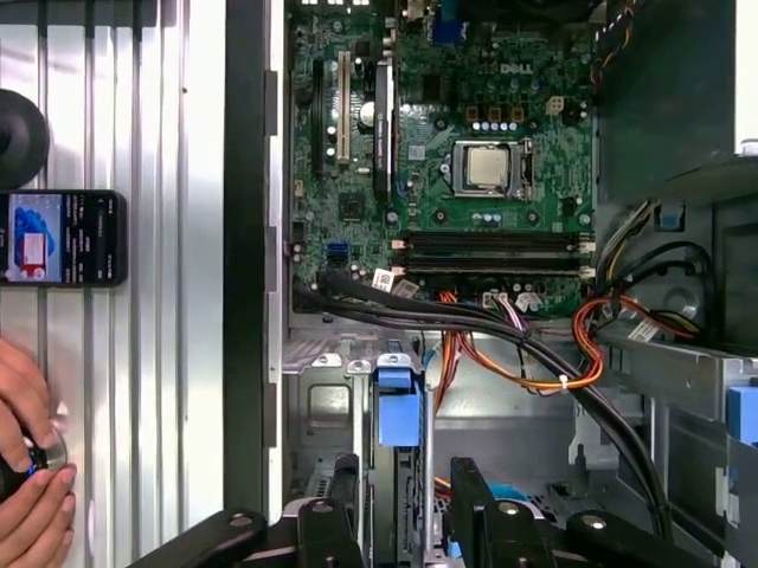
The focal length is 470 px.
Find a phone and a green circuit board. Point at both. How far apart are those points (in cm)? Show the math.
Phone: at (62, 236), depth ≈ 37.9 cm
Green circuit board: at (495, 85), depth ≈ 37.6 cm
Gap in the image plane ≈ 37.4 cm
Depth gap = 37.9 - 37.6 = 0.3 cm
Distance = √(gap in the image plane² + depth gap²) = √(37.4² + 0.3²) = 37.4 cm
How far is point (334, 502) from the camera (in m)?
0.109
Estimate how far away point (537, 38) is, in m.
0.377
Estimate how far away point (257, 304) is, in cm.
22.2
